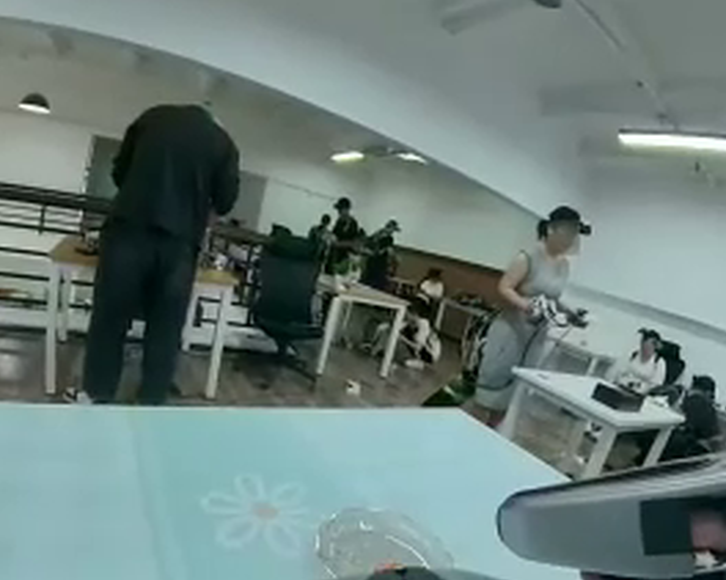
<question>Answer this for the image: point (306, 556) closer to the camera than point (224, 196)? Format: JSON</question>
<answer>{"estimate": true}</answer>
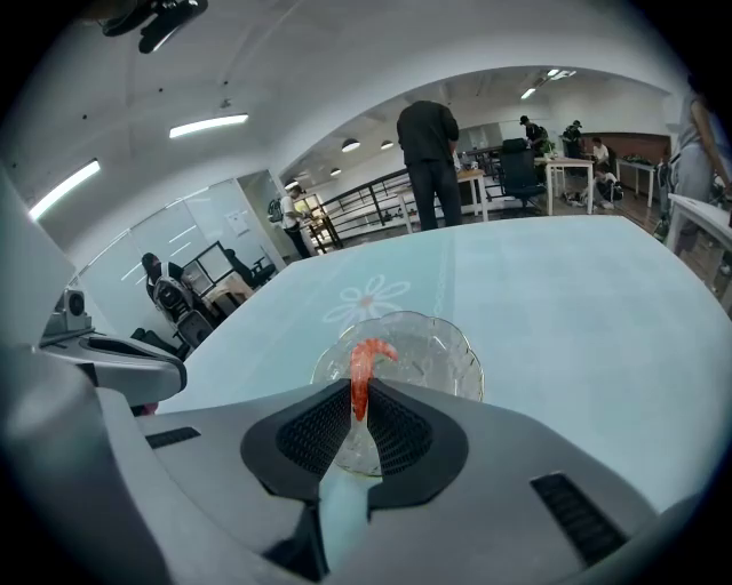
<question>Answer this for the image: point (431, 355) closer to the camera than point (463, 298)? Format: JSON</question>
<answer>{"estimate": true}</answer>
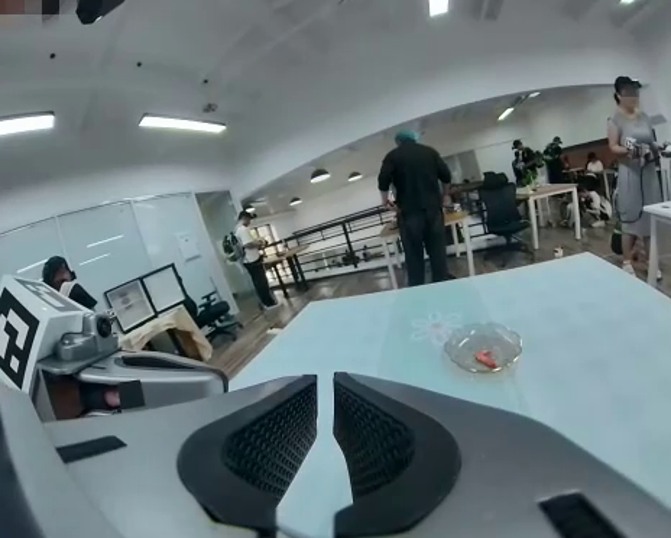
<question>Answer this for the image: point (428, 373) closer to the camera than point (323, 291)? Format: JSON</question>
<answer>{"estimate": true}</answer>
